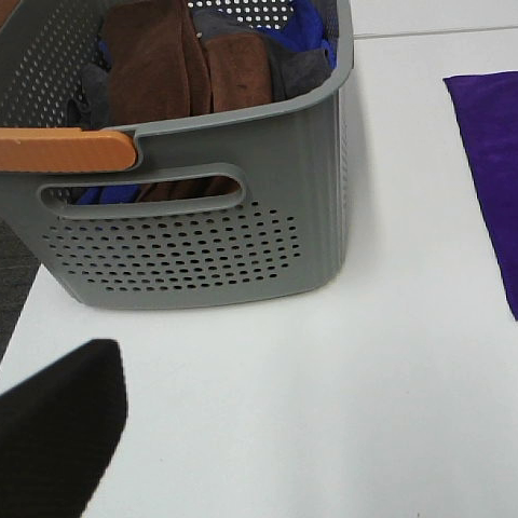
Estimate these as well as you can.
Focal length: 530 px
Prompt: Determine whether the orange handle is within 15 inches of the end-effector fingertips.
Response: yes

